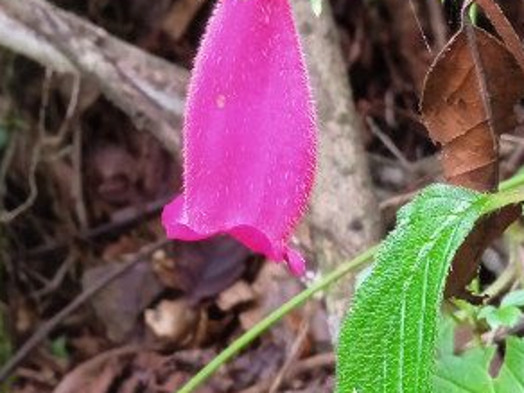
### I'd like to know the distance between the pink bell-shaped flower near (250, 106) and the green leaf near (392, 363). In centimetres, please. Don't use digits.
four centimetres

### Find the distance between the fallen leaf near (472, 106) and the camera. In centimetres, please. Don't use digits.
twenty centimetres

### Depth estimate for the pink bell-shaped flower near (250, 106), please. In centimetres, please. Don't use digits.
nineteen centimetres

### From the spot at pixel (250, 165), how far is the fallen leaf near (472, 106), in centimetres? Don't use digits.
three centimetres

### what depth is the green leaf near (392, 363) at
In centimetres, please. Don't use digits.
eighteen centimetres

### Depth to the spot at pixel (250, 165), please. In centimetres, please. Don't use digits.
nineteen centimetres

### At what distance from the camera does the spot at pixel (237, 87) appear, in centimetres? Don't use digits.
nineteen centimetres

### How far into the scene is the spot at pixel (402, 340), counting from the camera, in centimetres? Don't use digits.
seventeen centimetres

